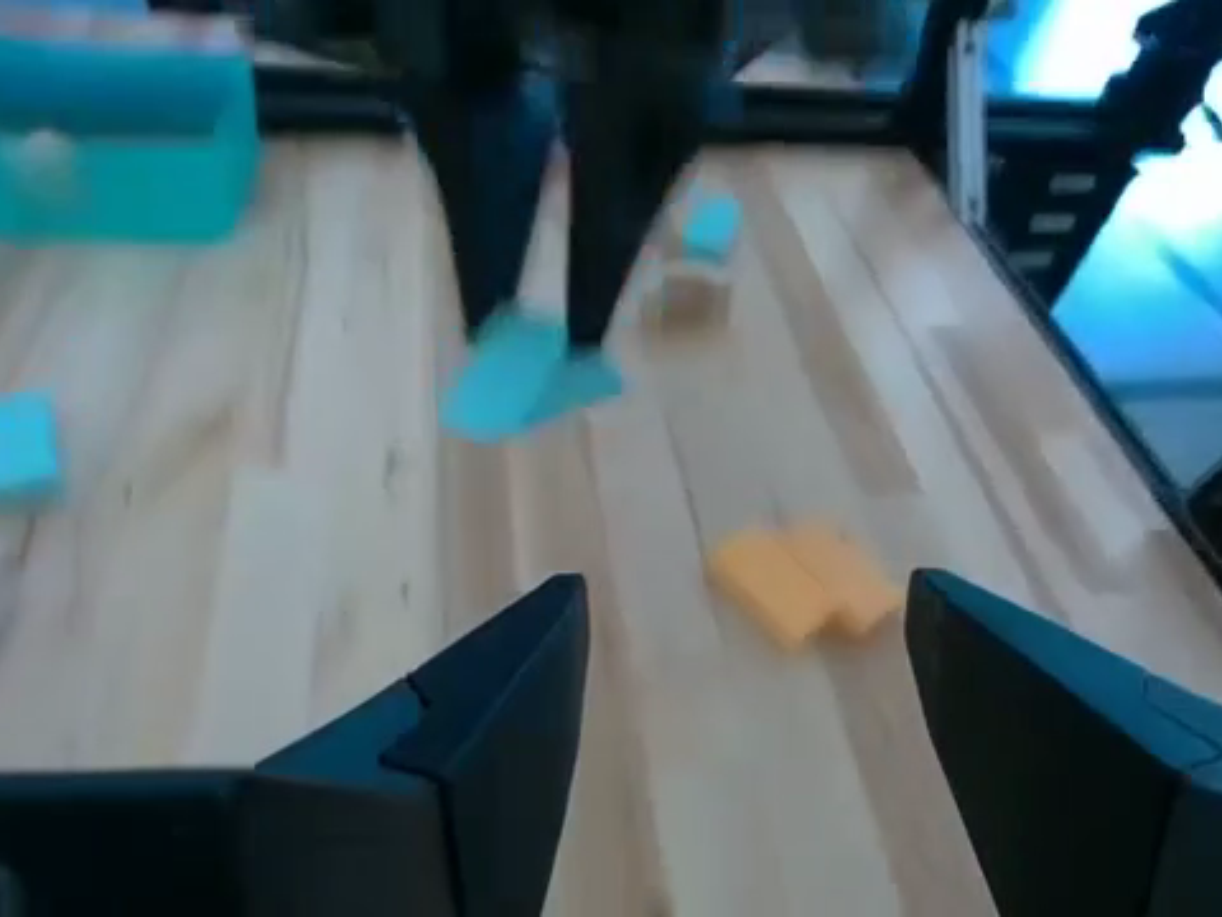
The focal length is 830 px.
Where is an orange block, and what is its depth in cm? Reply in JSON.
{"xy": [841, 564], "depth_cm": 39.6}
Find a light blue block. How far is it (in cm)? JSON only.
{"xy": [14, 449], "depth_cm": 37.5}
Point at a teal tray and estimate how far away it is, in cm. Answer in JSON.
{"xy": [148, 110], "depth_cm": 55.2}
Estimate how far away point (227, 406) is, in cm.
42.8
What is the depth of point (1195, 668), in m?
0.40
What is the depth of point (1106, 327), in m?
2.01
